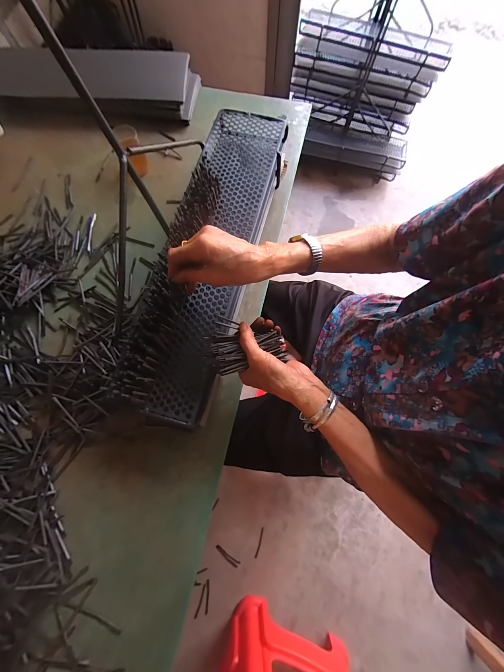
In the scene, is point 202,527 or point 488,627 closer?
point 488,627

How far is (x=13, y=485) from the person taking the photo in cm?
39.3

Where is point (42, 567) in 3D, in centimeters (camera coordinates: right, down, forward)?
(-31.5, 34.8, 36.4)

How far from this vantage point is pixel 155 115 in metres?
0.599

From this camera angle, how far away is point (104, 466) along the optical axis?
405mm

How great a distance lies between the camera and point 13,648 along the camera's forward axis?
326mm

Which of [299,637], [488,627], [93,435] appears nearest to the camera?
[488,627]

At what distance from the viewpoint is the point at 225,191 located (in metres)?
0.450

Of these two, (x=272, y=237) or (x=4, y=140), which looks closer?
(x=272, y=237)

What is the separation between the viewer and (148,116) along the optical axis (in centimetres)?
60.3

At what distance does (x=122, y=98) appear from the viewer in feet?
1.965

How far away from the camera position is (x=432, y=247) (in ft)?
0.905

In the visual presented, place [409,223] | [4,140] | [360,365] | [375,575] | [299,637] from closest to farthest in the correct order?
1. [409,223]
2. [360,365]
3. [4,140]
4. [299,637]
5. [375,575]

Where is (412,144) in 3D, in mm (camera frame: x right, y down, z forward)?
(818, -981, 1239)

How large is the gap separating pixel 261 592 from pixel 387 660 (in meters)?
0.467

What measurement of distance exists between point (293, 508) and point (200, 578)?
1.272 feet

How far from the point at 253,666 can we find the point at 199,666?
0.204m

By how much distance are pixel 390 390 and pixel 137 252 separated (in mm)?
531

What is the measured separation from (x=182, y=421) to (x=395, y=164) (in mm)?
1546

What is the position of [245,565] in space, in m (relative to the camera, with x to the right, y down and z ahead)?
(-0.022, 0.809, 0.852)

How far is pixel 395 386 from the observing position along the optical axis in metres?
0.285

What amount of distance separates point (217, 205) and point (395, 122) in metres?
1.405
